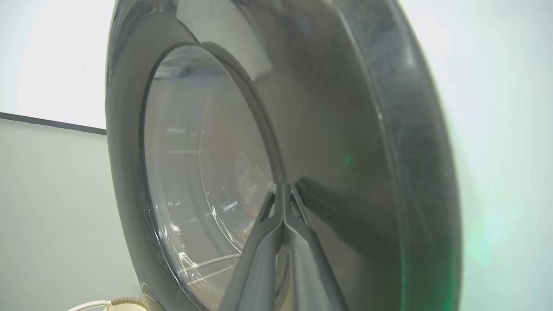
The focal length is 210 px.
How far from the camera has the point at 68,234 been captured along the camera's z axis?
61.8cm

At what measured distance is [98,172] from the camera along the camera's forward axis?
2.983 feet

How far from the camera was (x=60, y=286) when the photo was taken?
482 mm
